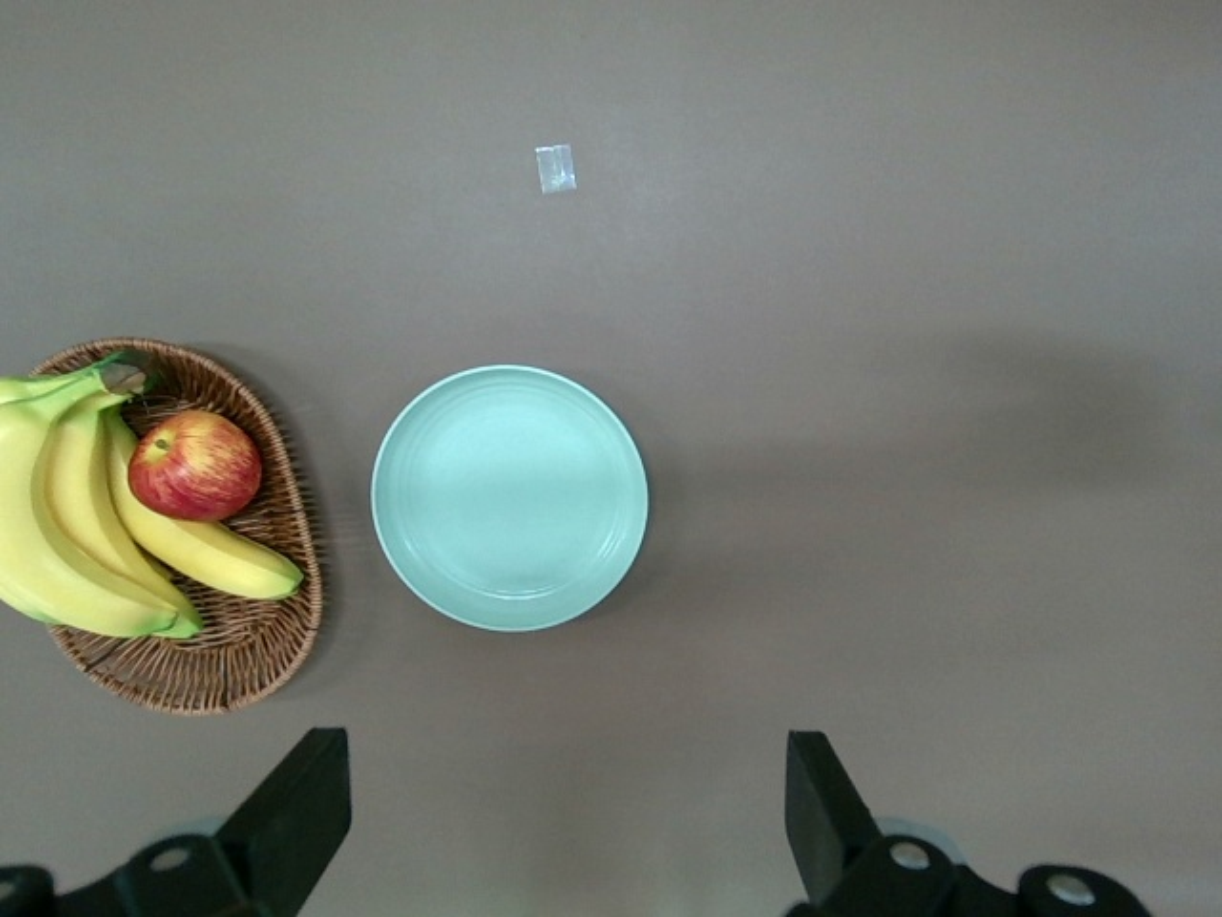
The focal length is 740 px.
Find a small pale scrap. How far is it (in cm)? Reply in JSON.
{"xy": [558, 176], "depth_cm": 51.2}
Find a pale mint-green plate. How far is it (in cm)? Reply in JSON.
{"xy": [510, 491], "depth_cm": 55.3}
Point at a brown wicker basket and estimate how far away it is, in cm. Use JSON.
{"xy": [252, 644], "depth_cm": 56.4}
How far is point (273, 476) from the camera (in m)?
0.529
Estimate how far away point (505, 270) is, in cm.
52.4
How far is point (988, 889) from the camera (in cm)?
10.5
